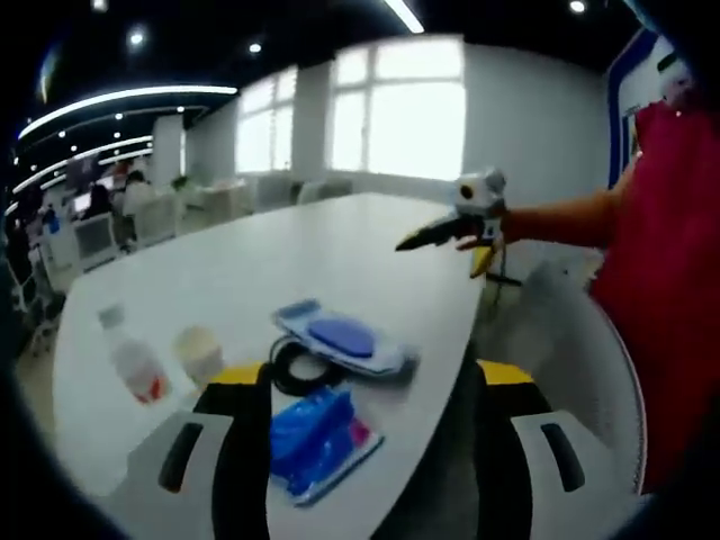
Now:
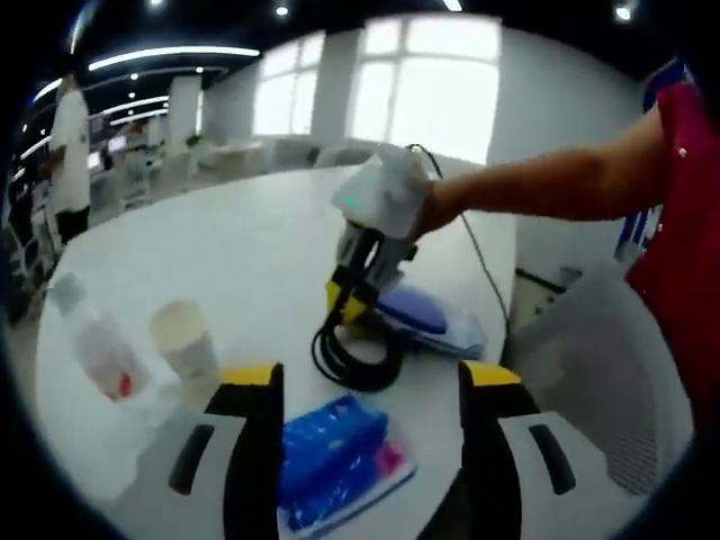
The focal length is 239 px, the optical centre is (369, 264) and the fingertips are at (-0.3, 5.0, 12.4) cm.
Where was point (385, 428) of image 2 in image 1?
[352, 403]
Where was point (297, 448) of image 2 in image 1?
[285, 427]
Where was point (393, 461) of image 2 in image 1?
[363, 433]
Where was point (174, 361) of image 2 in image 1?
[194, 372]
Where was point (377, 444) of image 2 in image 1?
[348, 420]
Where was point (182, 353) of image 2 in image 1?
[201, 366]
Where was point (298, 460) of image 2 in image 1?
[285, 436]
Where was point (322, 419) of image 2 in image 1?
[304, 405]
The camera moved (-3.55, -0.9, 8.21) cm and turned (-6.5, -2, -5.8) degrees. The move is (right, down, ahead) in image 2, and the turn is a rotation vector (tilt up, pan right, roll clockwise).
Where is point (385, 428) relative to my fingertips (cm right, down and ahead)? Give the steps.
Match in image 1: (352, 403)
Lens distortion: too large to triangulate
Depth ≈ 16.7 cm
Right of the camera ≈ 1.3 cm
Down from the camera ≈ 13.8 cm
From the fingertips = (right, down, depth) − fingertips = (1.3, 13.8, 16.7) − (-0.3, 5.0, 12.4) = (1.6, 8.8, 4.3) cm
If I closed now, would that point be between the fingertips? no
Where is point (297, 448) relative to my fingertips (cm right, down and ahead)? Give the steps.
Match in image 1: (285, 427)
Lens distortion: too large to triangulate
Depth ≈ 14.8 cm
Right of the camera ≈ -6.0 cm
Down from the camera ≈ 15.3 cm
From the fingertips = (right, down, depth) − fingertips = (-6.0, 15.3, 14.8) − (-0.3, 5.0, 12.4) = (-5.7, 10.3, 2.4) cm
If I closed now, would that point be between the fingertips? no
